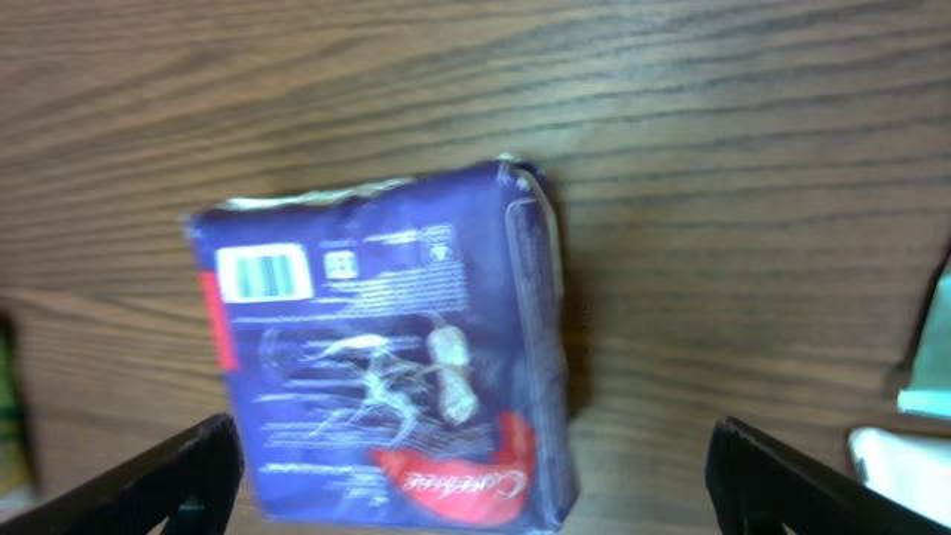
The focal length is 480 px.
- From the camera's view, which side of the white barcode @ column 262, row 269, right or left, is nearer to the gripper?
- right
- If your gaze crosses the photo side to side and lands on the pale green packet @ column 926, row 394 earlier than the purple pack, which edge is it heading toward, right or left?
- left
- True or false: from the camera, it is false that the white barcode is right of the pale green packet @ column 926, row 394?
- true
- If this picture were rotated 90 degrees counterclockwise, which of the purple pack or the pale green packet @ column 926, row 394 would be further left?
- the purple pack
